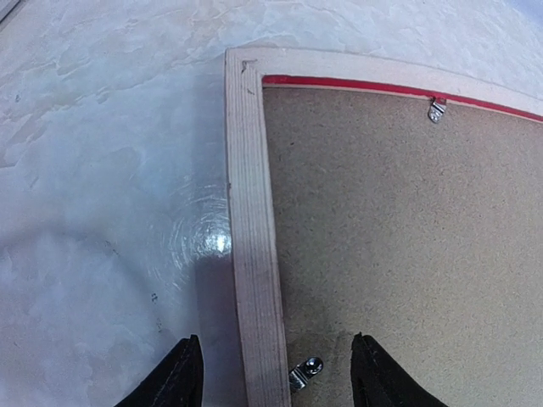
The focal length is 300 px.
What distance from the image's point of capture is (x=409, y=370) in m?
0.115

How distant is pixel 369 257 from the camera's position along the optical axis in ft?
0.410

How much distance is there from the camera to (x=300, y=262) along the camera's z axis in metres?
0.120

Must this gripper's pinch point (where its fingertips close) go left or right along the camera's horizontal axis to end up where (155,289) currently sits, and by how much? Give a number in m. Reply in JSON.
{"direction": "left", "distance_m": 0.047}

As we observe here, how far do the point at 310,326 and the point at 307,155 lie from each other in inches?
2.89

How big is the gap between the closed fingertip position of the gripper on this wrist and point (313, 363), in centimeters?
2.4

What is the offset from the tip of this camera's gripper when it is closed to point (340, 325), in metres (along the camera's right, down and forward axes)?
(0.027, 0.000, 0.022)

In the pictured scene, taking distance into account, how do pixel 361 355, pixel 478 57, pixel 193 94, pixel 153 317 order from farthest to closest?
pixel 478 57, pixel 193 94, pixel 153 317, pixel 361 355

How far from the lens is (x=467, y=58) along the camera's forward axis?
0.565 ft

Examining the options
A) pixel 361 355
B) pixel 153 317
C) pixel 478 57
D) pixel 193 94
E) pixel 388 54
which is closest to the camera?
pixel 361 355

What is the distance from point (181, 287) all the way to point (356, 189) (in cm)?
8.6

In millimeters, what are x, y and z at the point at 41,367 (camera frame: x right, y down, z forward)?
(-102, 72, 90)

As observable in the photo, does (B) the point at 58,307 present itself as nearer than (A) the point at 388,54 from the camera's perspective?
Yes

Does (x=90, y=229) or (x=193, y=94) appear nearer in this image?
(x=90, y=229)

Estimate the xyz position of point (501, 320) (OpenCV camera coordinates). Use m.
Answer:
(0.133, 0.068, 0.128)

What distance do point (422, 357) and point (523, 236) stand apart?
0.106m

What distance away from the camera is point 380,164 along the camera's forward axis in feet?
0.447

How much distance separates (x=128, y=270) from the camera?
4.27 inches

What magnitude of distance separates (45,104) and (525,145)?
302 millimetres

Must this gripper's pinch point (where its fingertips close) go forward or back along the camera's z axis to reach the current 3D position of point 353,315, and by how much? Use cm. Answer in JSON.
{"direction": "forward", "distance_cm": 2.4}

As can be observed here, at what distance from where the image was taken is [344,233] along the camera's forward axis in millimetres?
126

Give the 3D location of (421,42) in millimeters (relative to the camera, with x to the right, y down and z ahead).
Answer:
(101, -109, 165)

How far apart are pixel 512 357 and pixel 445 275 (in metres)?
0.084

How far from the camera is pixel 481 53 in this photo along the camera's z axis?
0.587 feet

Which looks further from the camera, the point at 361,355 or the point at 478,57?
the point at 478,57

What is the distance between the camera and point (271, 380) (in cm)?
10.0

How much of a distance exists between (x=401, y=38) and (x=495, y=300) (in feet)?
0.559
